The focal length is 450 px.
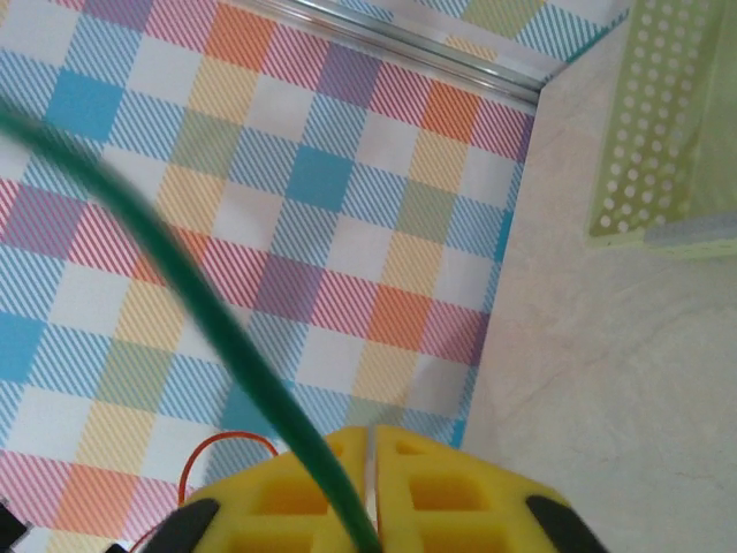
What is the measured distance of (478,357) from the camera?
72.5 centimetres

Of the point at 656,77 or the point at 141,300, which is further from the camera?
the point at 141,300

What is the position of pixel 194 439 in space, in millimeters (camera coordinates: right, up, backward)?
(-240, -229, -640)

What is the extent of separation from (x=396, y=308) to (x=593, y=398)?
335mm

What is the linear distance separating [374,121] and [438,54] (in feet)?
0.494

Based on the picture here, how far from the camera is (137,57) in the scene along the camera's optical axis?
2.151 feet

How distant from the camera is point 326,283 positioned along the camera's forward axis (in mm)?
685

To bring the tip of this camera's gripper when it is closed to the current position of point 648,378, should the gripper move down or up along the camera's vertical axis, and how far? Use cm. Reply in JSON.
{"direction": "down", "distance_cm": 4.6}

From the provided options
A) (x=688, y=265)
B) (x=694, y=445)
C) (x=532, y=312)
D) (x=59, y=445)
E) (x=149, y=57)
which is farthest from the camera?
(x=149, y=57)

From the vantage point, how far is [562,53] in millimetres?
661

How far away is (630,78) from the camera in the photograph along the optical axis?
0.371 m

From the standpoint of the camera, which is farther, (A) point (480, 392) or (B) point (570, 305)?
(A) point (480, 392)

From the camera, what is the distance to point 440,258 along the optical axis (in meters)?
0.723

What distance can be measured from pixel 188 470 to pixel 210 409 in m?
0.085

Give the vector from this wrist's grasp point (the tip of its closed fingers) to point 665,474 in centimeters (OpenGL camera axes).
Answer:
(21.9, -10.8, -23.4)

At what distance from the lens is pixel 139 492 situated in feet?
2.042

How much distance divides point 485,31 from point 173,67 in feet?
1.521

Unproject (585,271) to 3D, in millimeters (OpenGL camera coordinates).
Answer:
(237, 7, -480)

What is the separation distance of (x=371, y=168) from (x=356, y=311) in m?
0.225

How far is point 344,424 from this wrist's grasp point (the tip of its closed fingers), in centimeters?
61.3

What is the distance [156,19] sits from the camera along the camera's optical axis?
664 millimetres

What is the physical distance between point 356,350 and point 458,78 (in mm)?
474

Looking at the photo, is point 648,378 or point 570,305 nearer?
point 648,378

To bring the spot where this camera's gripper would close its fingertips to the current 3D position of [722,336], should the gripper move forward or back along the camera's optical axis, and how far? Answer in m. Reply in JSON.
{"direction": "forward", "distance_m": 0.220}

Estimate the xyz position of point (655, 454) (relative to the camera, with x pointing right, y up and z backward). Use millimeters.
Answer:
(221, -133, -339)

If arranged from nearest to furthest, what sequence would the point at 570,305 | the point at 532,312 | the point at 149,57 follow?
1. the point at 570,305
2. the point at 532,312
3. the point at 149,57

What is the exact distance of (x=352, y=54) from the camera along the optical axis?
0.718 m
